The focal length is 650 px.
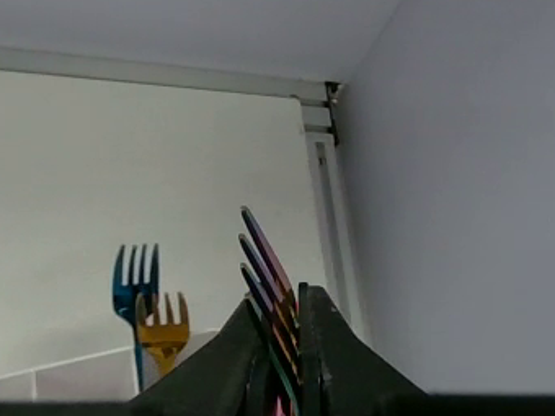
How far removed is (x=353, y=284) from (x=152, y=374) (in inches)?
9.94

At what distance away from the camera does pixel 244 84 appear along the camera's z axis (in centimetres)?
59.1

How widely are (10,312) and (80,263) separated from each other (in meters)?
0.058

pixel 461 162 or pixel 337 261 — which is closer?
pixel 461 162

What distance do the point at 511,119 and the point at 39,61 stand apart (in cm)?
37.3

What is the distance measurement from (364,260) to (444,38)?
201mm

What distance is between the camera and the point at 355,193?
1.948 ft

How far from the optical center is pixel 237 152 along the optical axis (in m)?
0.547

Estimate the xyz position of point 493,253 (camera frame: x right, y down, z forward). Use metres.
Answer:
(0.141, 0.030, 0.417)

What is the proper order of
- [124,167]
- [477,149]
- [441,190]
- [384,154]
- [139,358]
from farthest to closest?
[384,154] > [124,167] > [441,190] > [477,149] > [139,358]

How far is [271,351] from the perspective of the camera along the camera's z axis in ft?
0.372

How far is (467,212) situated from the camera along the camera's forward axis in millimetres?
444

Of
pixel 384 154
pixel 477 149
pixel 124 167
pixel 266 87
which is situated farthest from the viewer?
pixel 266 87

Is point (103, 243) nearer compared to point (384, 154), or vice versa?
point (103, 243)

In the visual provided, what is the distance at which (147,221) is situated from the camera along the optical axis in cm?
49.6

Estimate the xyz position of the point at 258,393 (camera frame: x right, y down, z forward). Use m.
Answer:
(-0.003, 0.028, 0.096)

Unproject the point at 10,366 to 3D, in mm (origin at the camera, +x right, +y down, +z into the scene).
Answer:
(-175, 104, 422)

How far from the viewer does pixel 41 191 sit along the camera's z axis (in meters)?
0.480

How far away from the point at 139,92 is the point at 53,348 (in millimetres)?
223

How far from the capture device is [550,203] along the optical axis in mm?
370

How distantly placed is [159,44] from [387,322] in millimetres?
305

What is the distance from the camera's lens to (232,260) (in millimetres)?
504

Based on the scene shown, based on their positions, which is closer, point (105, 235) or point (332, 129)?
point (105, 235)
